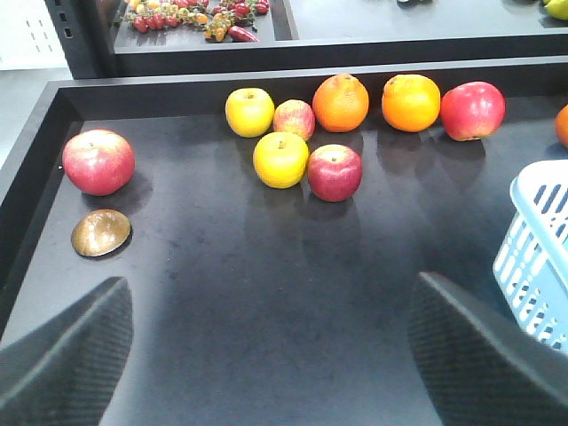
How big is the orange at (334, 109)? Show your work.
Real span ≈ 9.0 cm
Opposite edges: (320, 124), (361, 83)
Span in pixels = √((361 - 320)² + (124 - 83)²) = 58 px
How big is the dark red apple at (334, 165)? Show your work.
Real span ≈ 8.0 cm
Opposite edges: (334, 144), (334, 201)
Span in pixels = 201 - 144 = 57 px
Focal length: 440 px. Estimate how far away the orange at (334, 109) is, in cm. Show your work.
Distance from the camera = focal length · real span / span in pixels = 440 · 9.0 / 58 = 68.3 cm
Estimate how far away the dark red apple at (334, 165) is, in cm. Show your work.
Distance from the camera = focal length · real span / span in pixels = 440 · 8.0 / 57 = 61.8 cm
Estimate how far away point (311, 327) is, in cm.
49.0
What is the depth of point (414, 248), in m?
0.571
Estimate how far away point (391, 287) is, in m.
0.528
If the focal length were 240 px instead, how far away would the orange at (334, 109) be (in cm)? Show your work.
Distance from the camera = focal length · real span / span in pixels = 240 · 9.0 / 58 = 37.2 cm
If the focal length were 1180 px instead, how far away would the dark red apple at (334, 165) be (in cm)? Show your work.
Distance from the camera = focal length · real span / span in pixels = 1180 · 8.0 / 57 = 165.6 cm
